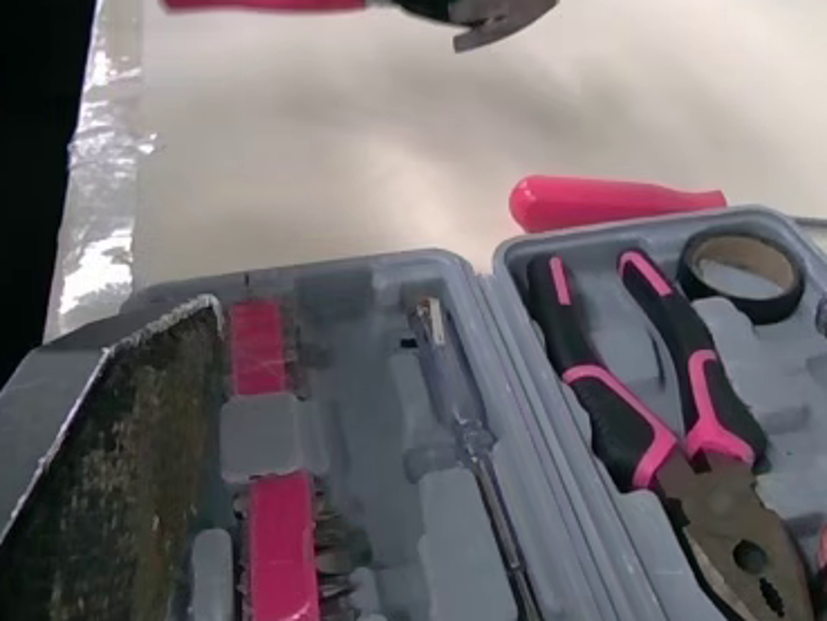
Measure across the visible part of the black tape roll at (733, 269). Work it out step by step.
Actual span ≈ 4.2 cm
Edge pixels: (685, 250), (800, 295)
Span in pixels = √((800 − 685)² + (295 − 250)²) = 123 px
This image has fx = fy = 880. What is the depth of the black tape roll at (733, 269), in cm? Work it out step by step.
Depth = focal length × actual span / span in pixels = 880 × 4.2 / 123 = 30.0 cm
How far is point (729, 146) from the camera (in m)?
0.41
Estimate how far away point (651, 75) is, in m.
0.46
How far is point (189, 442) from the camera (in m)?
0.09
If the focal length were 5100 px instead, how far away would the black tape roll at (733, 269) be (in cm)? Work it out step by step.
Depth = focal length × actual span / span in pixels = 5100 × 4.2 / 123 = 174.1 cm
